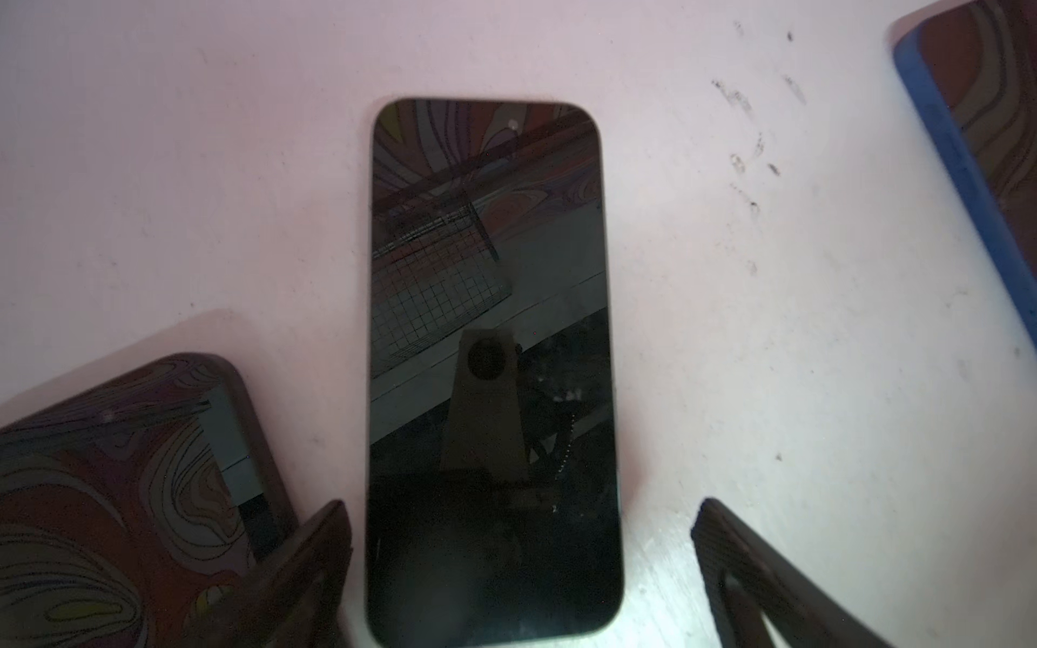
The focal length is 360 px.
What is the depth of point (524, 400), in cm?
10.7
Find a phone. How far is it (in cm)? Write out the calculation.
Position in the image: (495, 547)
Edge pixels: (370, 374), (611, 368)
Size in pixels = sqrt((611 - 370)**2 + (374 - 368)**2) = 241 px
Physical size ~ 7.1 cm
Distance = focal length * physical size / size in pixels = 360 * 7.1 / 241 = 10.6 cm
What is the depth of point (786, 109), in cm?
13.9
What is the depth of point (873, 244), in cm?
13.5
